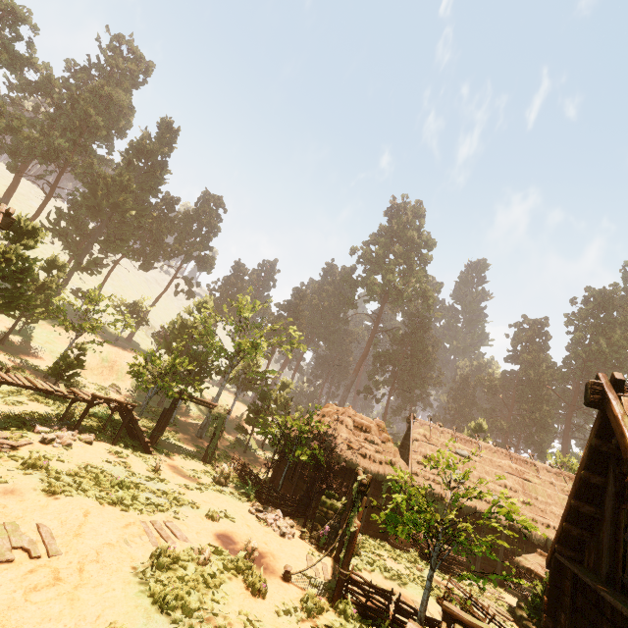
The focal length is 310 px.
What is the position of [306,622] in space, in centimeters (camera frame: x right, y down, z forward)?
(-19, 815, 829)

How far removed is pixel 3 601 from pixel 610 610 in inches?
436

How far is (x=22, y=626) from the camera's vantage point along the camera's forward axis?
5.36 meters

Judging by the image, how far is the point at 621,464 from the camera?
287 inches

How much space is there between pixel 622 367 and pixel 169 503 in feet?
214

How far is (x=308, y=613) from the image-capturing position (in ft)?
28.1

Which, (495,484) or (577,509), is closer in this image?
(577,509)

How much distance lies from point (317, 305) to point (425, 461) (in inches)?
2235

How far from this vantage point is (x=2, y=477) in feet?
30.6

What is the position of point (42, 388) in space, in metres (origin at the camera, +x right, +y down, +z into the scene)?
(-11.10, 3.03, 12.84)

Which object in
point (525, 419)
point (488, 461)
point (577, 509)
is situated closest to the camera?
point (577, 509)

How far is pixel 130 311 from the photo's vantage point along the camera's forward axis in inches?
1729

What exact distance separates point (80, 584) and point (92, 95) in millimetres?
53863

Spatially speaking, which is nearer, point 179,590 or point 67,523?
point 179,590

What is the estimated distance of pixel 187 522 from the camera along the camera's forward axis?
1109cm

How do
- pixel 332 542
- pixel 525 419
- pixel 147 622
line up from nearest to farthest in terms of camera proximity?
pixel 147 622 < pixel 332 542 < pixel 525 419

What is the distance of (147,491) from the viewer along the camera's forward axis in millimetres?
12164

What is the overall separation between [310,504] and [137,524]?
28.1ft

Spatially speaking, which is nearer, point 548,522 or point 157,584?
point 157,584

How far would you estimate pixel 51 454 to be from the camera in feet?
38.1

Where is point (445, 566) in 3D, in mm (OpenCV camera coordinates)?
(6975, 13353, 16594)

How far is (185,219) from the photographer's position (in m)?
54.4

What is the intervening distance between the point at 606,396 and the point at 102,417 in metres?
22.6
